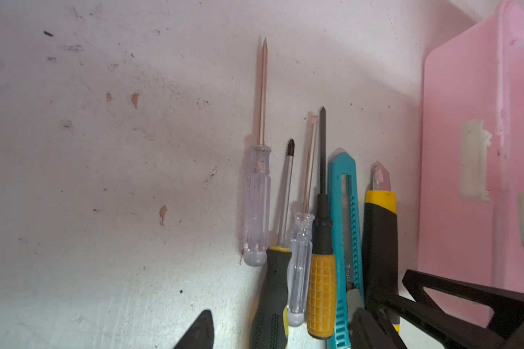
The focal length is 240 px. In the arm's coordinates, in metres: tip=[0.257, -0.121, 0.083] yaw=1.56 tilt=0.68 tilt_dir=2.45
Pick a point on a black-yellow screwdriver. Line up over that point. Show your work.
Black-yellow screwdriver: pixel (269, 324)
Where the gripper would land: (225, 274)
Offset right in the image ≈ 0.022 m
Offset up in the image ≈ -0.028 m
Image right, in the arm's axes = (cos(yaw), sin(yaw)) = (cos(1.56), sin(1.56)) = (0.011, 1.000)
Image up, in the arm's axes = (-sin(yaw), cos(yaw)) = (-1.000, 0.011)
Move = offset right × image right + offset up × image up = 0.022 × (0.011, 1.000) + (-0.028) × (-1.000, 0.011) = (0.028, 0.022) m
Target = tip + move = (0.257, -0.121) + (0.028, 0.022) = (0.285, -0.099) m
Length of the move = √(0.028² + 0.022²) = 0.036 m
Lined up already (within 0.02 m)? 0.036 ≥ 0.02, so no
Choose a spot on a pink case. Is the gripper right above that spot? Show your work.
Pink case: pixel (491, 73)
Where the gripper would land: (225, 274)
Offset right in the image ≈ 0.198 m
Offset up in the image ≈ 0.141 m
Image right, in the arm's axes = (cos(yaw), sin(yaw)) = (cos(1.56), sin(1.56)) = (0.011, 1.000)
Image up, in the arm's axes = (-sin(yaw), cos(yaw)) = (-1.000, 0.011)
Move = offset right × image right + offset up × image up = 0.198 × (0.011, 1.000) + 0.141 × (-1.000, 0.011) = (-0.139, 0.200) m
Target = tip + move = (0.257, -0.121) + (-0.139, 0.200) = (0.118, 0.079) m
Length of the move = √((-0.139)² + 0.200²) = 0.244 m
Lined up (within 0.02 m)? 0.244 ≥ 0.02, so no
